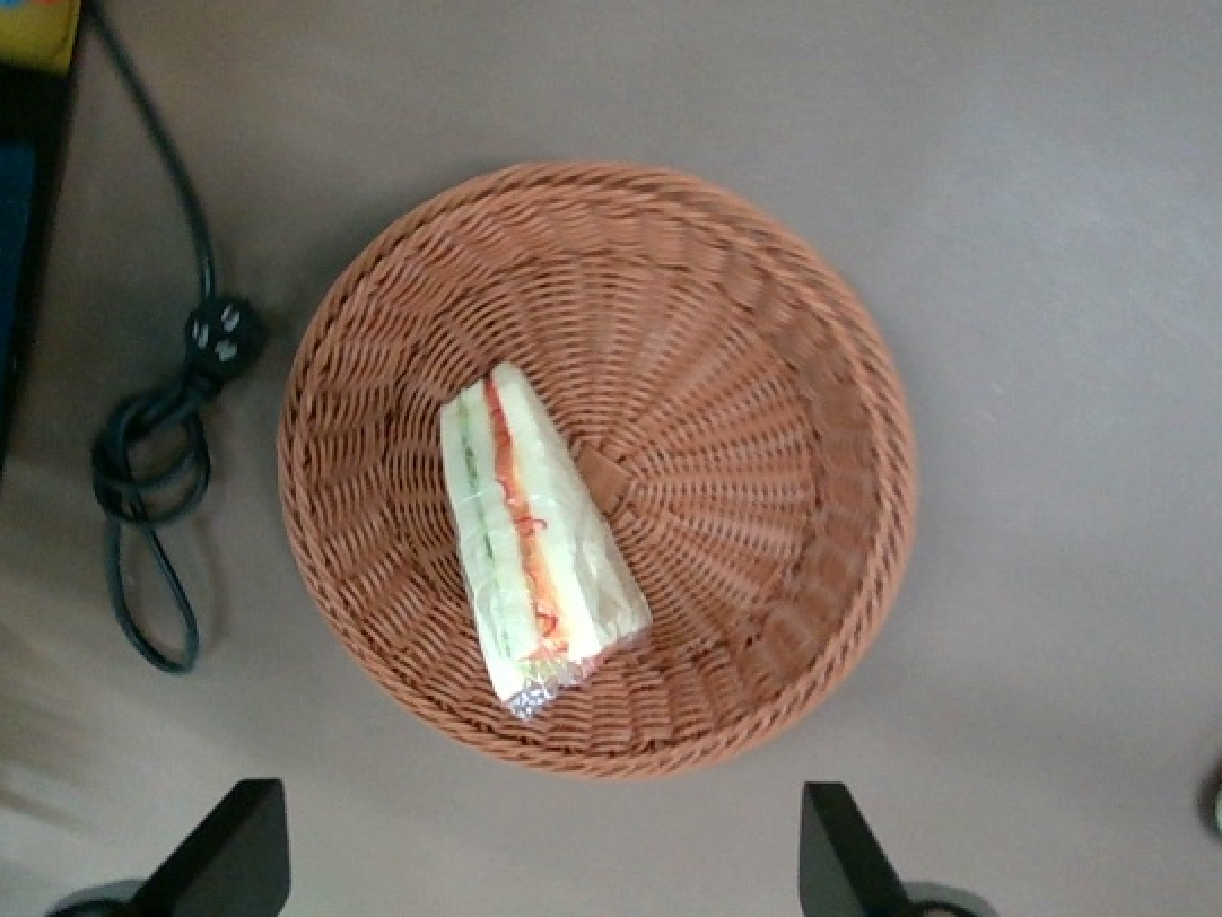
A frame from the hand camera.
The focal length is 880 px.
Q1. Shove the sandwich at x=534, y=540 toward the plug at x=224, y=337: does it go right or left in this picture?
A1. left

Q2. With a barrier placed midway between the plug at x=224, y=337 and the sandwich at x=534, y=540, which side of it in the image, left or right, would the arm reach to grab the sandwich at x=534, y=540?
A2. right

